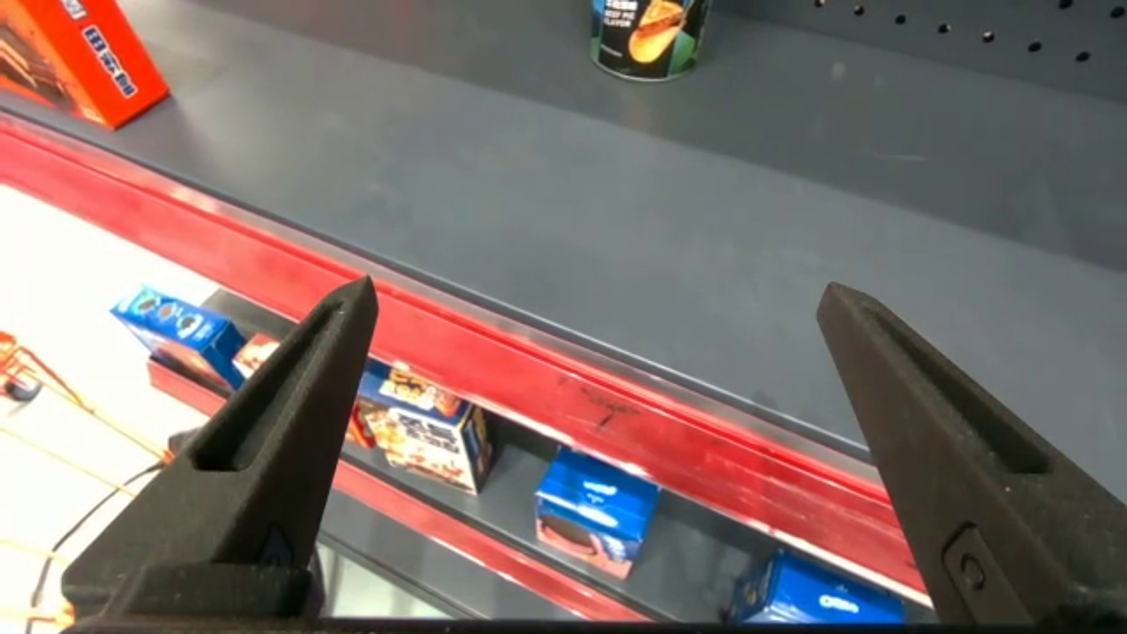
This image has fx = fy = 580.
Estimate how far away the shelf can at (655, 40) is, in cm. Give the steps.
Physical size ≈ 6.8 cm
Endpoints: (592, 40), (699, 40)
Size in the image = 699 - 592 = 107 px
Distance from the camera = focal length · physical size / size in the image = 580 · 6.8 / 107 = 36.9 cm
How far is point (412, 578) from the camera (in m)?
0.89
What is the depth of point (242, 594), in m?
0.06
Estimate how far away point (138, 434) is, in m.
1.17
